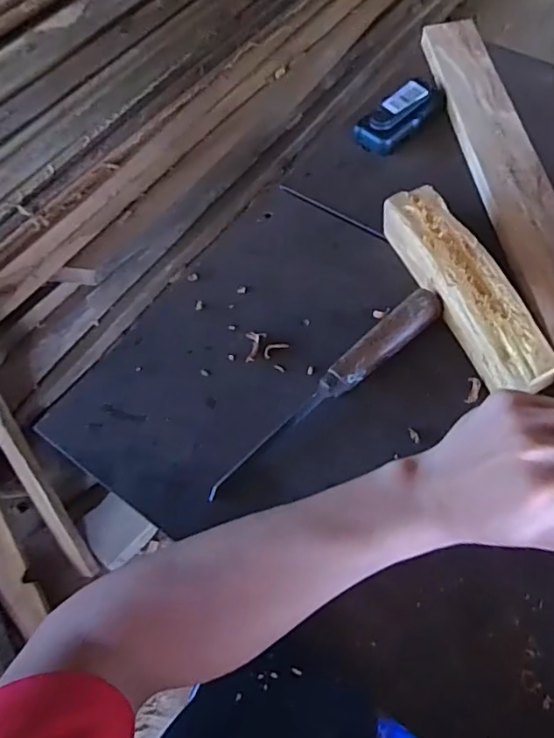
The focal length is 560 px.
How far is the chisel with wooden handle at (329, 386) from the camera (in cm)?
45.0
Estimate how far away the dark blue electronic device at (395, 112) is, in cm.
59.7
